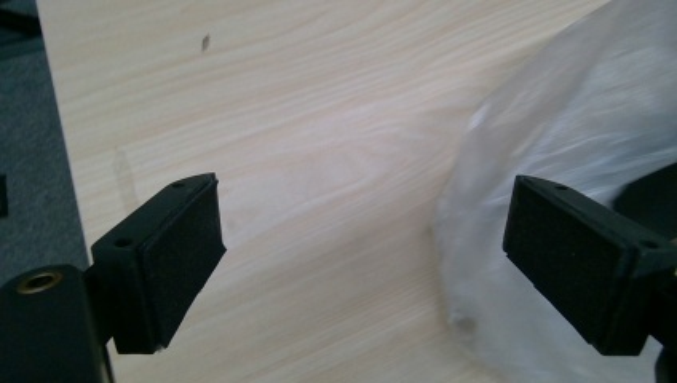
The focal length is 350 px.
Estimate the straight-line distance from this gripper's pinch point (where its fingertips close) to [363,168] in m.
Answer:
0.121

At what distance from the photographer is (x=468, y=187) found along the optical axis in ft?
0.746

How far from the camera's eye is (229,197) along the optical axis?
0.220m

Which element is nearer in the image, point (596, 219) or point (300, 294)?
point (596, 219)

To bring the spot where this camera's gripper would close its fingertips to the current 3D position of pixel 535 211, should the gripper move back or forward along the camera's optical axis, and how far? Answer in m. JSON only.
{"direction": "back", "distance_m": 0.020}

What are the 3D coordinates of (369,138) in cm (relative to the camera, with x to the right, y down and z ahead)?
(2.1, -3.7, 24.0)

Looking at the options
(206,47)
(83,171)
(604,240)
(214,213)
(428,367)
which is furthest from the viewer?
(206,47)

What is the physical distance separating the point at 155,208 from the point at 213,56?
0.213m

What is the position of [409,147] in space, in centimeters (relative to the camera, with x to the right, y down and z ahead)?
(4.9, -3.0, 23.8)

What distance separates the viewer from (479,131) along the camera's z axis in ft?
0.800

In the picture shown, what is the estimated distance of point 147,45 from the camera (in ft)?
0.858

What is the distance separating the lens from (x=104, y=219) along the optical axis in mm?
211

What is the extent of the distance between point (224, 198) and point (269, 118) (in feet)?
0.211

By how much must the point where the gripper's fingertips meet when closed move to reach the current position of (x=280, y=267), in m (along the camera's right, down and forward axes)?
(-0.044, 0.043, 0.094)

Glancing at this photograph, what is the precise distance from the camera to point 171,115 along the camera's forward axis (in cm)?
24.0

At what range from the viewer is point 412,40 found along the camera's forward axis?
27.3 centimetres

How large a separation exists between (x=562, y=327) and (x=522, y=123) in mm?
134

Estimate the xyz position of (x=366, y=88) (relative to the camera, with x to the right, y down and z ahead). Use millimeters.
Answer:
(20, -76, 255)

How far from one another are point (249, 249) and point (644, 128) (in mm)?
285

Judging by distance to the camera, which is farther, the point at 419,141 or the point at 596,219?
the point at 419,141

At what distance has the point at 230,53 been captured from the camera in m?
0.262

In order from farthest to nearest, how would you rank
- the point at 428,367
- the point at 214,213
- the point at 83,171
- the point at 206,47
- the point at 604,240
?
the point at 206,47 → the point at 83,171 → the point at 428,367 → the point at 214,213 → the point at 604,240

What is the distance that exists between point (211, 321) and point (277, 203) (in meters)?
0.077

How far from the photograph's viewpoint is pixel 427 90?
0.256 m

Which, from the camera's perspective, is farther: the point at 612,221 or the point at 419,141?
the point at 419,141

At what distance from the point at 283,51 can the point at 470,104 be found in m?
0.145

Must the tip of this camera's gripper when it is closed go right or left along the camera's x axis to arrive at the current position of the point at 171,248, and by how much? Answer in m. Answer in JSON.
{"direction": "left", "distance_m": 0.047}
